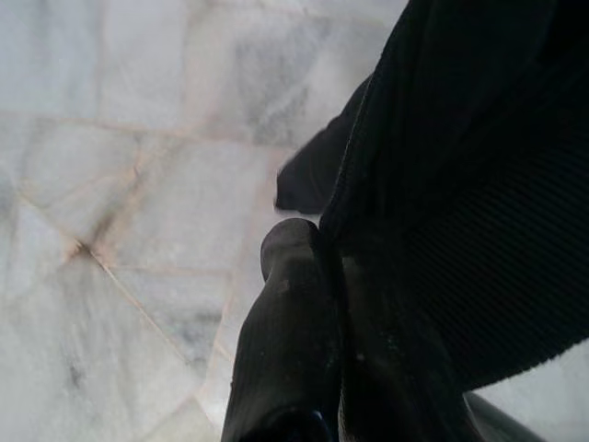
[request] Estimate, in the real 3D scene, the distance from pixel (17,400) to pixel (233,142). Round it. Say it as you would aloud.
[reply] Fifty-seven centimetres
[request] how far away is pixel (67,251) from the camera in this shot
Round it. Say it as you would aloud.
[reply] Sixty-four centimetres
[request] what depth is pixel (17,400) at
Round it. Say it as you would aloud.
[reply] Sixty-three centimetres
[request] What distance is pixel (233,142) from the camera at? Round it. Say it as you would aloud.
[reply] Sixty-six centimetres
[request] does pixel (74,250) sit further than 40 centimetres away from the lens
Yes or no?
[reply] Yes
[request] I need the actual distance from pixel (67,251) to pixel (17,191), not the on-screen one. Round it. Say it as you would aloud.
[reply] Thirteen centimetres
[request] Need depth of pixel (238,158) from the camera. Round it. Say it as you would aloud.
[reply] Sixty-five centimetres
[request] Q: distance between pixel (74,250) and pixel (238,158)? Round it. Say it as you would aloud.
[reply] Thirty-two centimetres
